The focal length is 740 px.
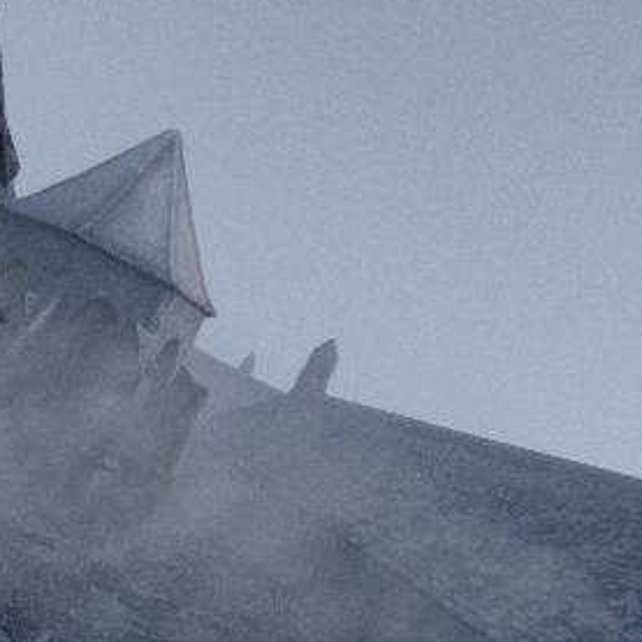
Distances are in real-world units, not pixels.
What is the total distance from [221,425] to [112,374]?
2850cm

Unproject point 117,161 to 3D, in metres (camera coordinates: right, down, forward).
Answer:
(-6.04, -4.48, 23.50)

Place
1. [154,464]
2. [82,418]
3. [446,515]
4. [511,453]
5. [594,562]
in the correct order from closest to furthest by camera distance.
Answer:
[594,562], [82,418], [154,464], [446,515], [511,453]

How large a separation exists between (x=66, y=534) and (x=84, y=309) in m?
6.20

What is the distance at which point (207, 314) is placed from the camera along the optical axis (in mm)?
23869

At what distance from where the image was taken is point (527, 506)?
80.2 feet

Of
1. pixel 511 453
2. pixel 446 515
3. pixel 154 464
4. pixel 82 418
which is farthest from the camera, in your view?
pixel 511 453

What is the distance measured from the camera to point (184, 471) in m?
46.8

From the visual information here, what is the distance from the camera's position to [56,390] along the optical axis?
20986 millimetres

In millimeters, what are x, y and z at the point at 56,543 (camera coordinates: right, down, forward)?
(-6812, 5850, 18632)

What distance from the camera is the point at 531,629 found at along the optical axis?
1708 cm

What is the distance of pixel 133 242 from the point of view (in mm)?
21737

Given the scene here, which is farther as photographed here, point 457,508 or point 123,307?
point 457,508

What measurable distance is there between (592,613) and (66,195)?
18.2 meters

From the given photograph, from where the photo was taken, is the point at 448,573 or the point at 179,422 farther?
the point at 179,422

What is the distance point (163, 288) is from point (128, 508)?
23.0 feet

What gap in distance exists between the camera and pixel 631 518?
21713 mm

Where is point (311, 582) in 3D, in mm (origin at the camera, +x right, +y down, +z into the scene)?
(-335, 9827, 26246)

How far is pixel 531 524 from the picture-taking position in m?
22.8

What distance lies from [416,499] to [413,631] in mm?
7916

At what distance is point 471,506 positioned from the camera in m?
25.6

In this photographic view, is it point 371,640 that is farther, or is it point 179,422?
point 179,422

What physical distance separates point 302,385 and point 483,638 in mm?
35684
